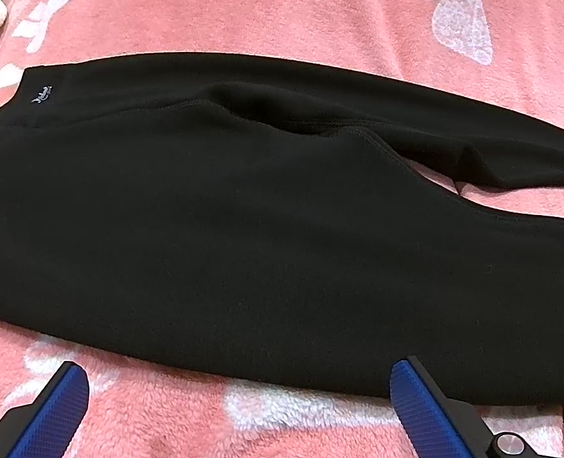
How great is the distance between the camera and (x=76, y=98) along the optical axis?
0.33m

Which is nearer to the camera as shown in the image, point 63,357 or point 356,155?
point 63,357

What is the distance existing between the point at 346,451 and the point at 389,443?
1.8 centimetres

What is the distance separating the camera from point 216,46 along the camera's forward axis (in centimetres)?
44.3

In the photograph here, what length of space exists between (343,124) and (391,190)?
7.6cm

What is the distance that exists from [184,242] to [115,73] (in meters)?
0.26

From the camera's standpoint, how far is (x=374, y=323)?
0.550ft

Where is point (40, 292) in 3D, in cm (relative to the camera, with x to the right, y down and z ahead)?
(-11.5, 2.9, 16.1)

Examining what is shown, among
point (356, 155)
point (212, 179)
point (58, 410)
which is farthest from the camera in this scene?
point (356, 155)

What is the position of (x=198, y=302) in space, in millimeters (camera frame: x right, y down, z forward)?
(-36, 32, 166)

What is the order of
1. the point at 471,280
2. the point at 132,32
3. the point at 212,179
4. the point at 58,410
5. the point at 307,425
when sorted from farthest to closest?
1. the point at 132,32
2. the point at 212,179
3. the point at 471,280
4. the point at 307,425
5. the point at 58,410

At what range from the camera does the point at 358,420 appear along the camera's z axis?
5.51 inches

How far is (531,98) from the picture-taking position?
45.0cm

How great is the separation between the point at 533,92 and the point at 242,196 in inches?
19.11

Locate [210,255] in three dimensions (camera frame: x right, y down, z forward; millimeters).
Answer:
(-34, 12, 183)

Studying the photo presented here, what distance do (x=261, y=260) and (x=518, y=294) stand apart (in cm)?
14.5

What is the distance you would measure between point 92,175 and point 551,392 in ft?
0.91

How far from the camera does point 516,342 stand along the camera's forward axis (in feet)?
0.54

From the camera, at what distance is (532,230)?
0.24 meters

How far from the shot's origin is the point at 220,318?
0.529 ft

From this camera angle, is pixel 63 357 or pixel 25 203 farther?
pixel 25 203

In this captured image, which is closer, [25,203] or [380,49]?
[25,203]

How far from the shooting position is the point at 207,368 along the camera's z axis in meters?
0.15
